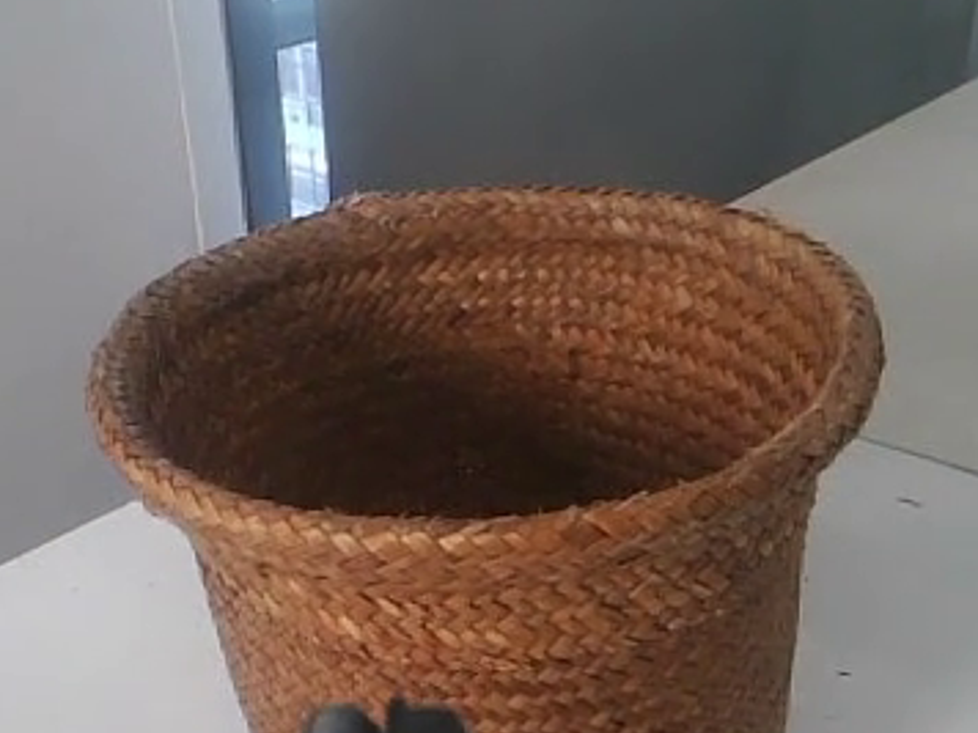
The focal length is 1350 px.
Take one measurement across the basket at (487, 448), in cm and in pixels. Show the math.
Actual size ≈ 22.0 cm
Edge pixels: (110, 455), (798, 603)
Size in the image = √((798 - 110)² + (603 - 455)²) = 704 px
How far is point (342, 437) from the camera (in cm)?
56.4
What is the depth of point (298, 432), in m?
0.55
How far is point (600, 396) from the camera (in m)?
0.56
